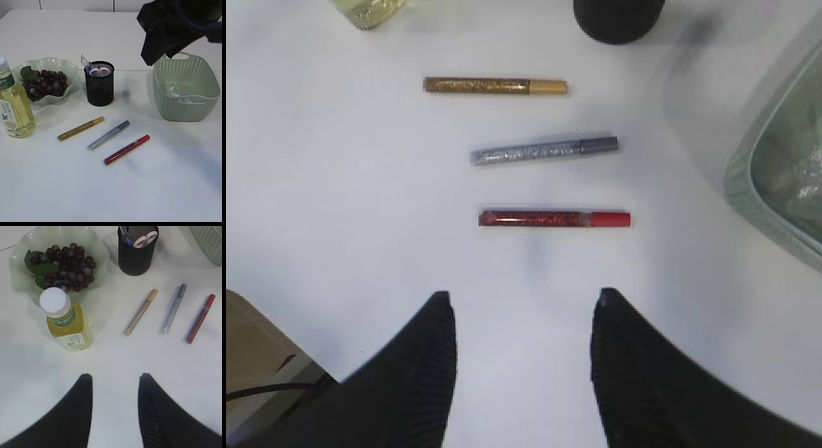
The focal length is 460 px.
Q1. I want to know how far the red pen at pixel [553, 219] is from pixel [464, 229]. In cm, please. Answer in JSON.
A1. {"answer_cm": 8}

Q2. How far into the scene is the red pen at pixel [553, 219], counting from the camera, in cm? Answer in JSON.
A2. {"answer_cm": 39}

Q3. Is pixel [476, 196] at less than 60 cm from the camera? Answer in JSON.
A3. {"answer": true}

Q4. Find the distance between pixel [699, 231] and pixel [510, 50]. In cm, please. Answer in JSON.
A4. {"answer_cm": 23}

